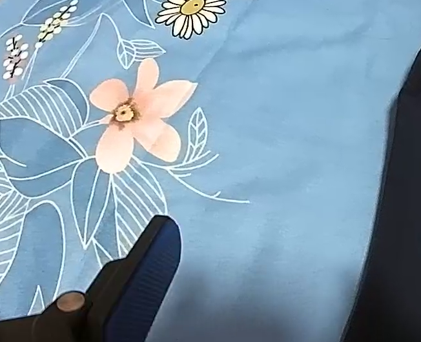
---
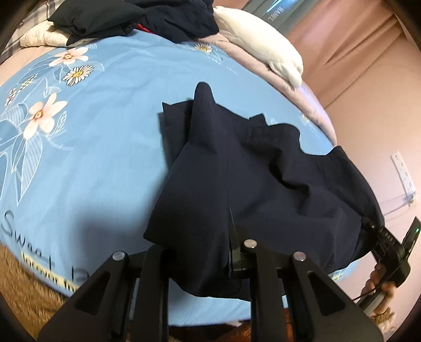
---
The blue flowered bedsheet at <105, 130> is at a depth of 17cm.
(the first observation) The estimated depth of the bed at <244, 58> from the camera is 27cm.
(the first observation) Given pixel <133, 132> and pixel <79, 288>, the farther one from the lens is pixel <133, 132>.
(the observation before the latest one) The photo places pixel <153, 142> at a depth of 24cm.
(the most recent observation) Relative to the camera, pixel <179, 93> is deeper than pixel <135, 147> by 10cm.
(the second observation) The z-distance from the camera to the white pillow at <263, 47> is 52cm.
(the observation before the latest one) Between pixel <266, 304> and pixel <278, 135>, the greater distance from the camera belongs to pixel <278, 135>.
